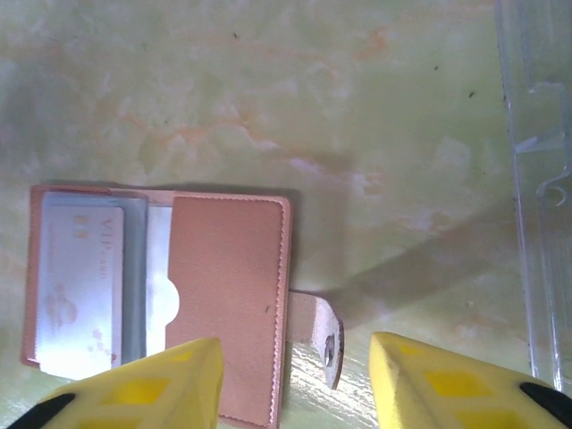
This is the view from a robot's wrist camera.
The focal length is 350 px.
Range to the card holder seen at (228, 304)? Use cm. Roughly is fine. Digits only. 16
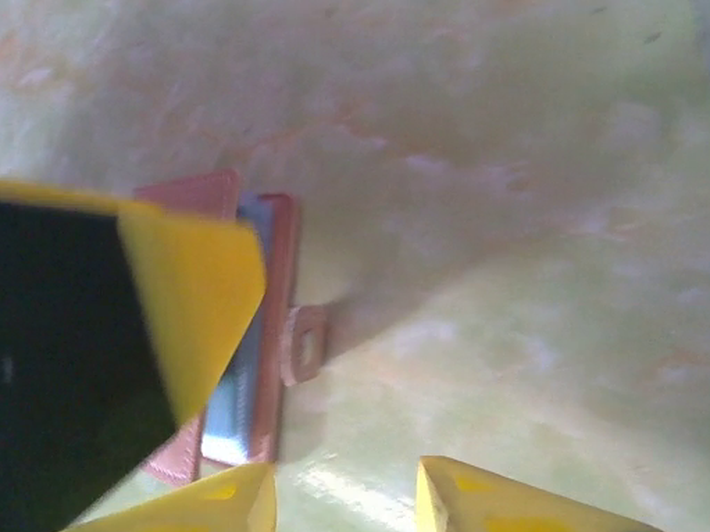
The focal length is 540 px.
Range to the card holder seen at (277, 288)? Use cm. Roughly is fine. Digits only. 20
